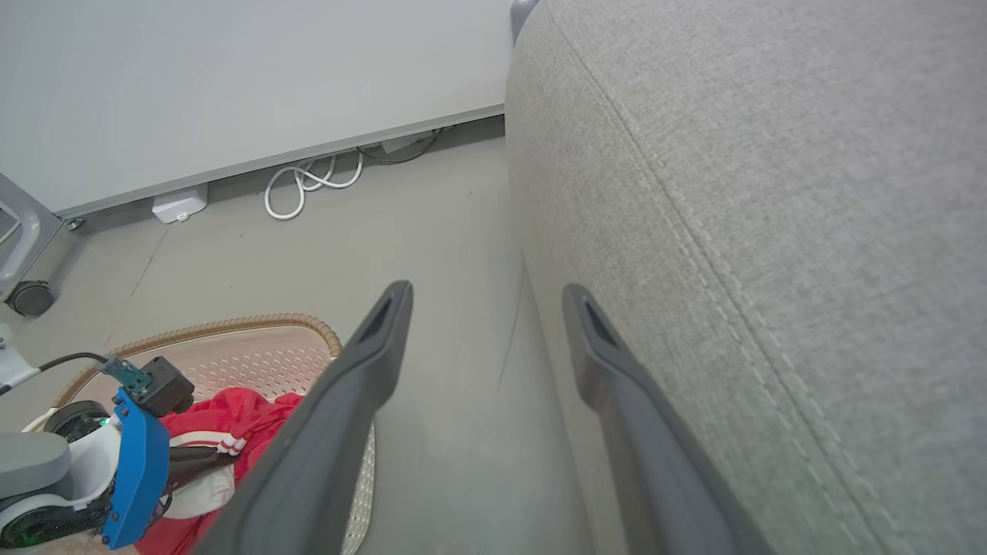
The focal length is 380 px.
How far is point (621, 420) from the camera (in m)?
0.066
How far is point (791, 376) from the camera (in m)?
0.099
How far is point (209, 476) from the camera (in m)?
0.307
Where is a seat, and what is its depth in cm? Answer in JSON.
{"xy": [771, 232], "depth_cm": 11.6}
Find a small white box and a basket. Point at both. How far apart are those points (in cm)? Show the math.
Small white box: pixel (179, 207), depth ≈ 71.7 cm
Basket: pixel (232, 348), depth ≈ 37.8 cm
Difference across the image ≈ 40.1 cm
Depth difference = 71.7 − 37.8 = 33.9 cm
Total distance = √(difference across the image² + depth difference²) = √(40.1² + 33.9²) = 52.5 cm
